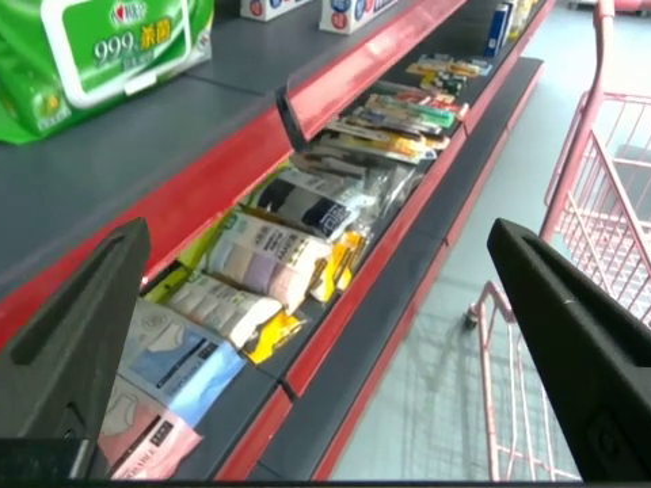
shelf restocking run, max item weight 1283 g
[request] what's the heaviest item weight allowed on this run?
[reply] 1283 g
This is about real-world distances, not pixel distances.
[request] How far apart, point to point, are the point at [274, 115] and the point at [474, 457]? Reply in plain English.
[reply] Straight-line distance, the point at [274, 115] to the point at [474, 457]: 1022 mm.
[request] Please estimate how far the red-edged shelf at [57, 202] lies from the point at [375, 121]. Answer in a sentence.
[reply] As the crow flies, the red-edged shelf at [57, 202] to the point at [375, 121] is 1013 mm.
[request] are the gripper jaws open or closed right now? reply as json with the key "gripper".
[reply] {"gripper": "open"}
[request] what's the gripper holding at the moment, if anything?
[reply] nothing
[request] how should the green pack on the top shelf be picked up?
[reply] gently by its sides, without squashing it
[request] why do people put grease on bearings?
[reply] it cuts friction and wear so the parts turn smoothly.
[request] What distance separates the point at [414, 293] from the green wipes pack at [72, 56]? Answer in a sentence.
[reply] The distance separating the point at [414, 293] and the green wipes pack at [72, 56] is roughly 1061 mm.
